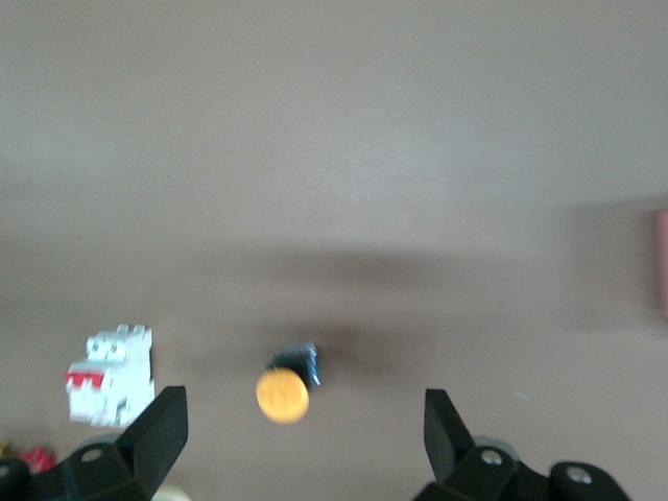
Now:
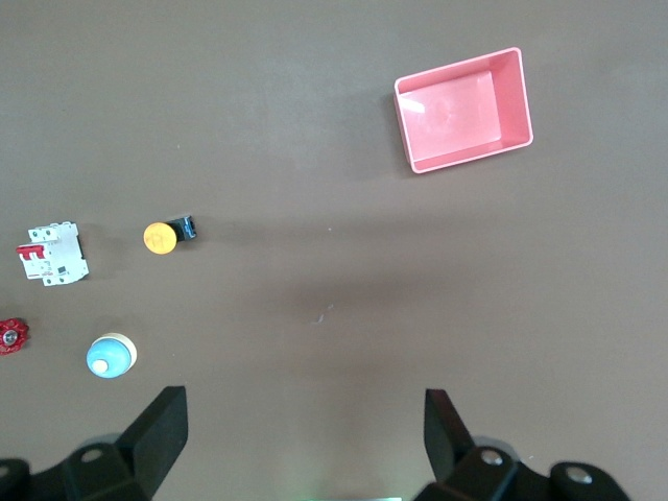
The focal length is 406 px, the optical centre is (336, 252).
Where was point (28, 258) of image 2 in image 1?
[79, 387]
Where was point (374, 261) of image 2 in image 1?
[586, 455]
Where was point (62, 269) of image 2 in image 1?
[121, 404]
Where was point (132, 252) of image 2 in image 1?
[221, 381]
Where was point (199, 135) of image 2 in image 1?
[352, 232]
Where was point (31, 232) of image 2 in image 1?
[91, 343]
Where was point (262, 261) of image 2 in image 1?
[410, 426]
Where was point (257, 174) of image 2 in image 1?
[427, 300]
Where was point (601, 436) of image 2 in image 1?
out of view
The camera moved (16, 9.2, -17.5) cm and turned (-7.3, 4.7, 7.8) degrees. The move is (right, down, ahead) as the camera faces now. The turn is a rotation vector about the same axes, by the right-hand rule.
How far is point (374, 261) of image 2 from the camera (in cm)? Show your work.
Same point in image 1: (586, 455)
Lens distortion: small
Corrected for the turn = (586, 455) rotated by (7.3, -4.7, -7.8) degrees = (551, 357)
Disparity in x = 551 - 374 = 177 px
Pixels from centre = 551 - 336 = 215 px
Depth = (focal length · move right - pixels from centre · move ahead) / disparity = (406 · 16 - 215 · (-17.5)) / 177 = (6496 - (-3762.5)) / 177 = 10258.5 / 177 = 58.0 cm
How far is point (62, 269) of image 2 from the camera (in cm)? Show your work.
Same point in image 1: (121, 404)
Lens distortion: small
Corrected for the turn = (121, 404) rotated by (7.3, -4.7, -7.8) degrees = (107, 383)
Disparity in y = 383 - 269 = 114 px
Pixels from centre = 383 - 252 = 131 px
Depth = (focal length · move down - pixels from centre · move ahead) / disparity = (406 · 9.2 - 131 · (-17.5)) / 114 = (3735.2 - (-2292.5)) / 114 = 6027.7 / 114 = 52.9 cm
